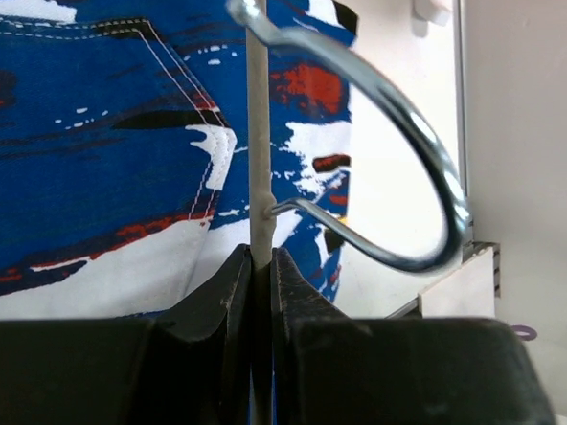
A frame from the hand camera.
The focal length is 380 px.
> Would you say the point at (244, 253) lies more than 20 centimeters from where the camera is? Answer yes or no.
No
> Would you say the point at (70, 41) lies more than 10 centimeters from where the camera is? Answer yes or no.
Yes
> Would you say the point at (104, 136) lies more than 10 centimeters from where the camera is? Answer yes or no.
Yes
> Would you say the point at (7, 41) lies more than 9 centimeters from where the camera is? Answer yes or no.
Yes
> Would you say the point at (290, 226) lies more than 20 centimeters from where the camera is? Answer yes or no.
Yes
